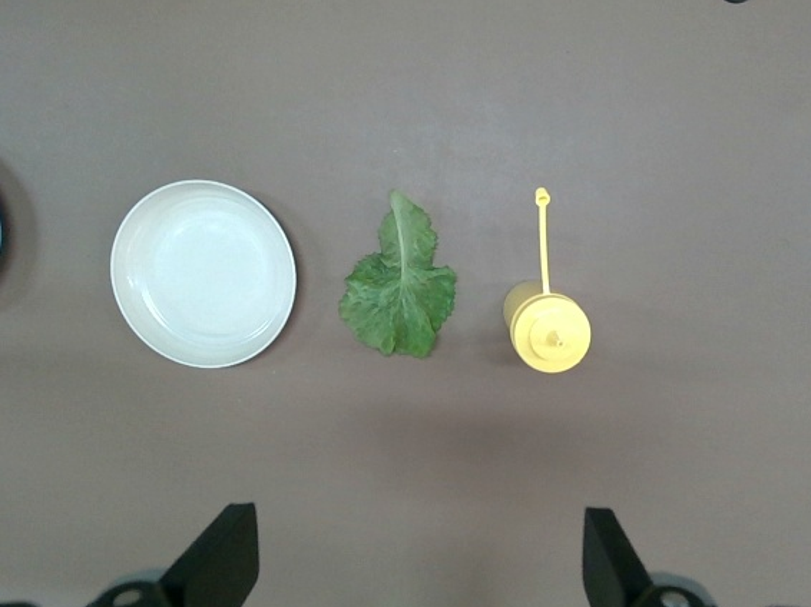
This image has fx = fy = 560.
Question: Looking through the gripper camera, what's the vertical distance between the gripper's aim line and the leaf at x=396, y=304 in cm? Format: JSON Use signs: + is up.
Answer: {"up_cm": 2.6}

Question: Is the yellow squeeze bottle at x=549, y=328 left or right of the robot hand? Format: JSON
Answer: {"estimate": "right"}

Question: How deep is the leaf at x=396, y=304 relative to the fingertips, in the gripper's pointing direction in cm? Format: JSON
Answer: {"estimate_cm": 43.9}

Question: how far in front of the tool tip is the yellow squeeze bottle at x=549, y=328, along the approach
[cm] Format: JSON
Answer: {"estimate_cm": 27.5}

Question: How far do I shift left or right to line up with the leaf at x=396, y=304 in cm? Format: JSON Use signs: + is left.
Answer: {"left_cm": 5.6}

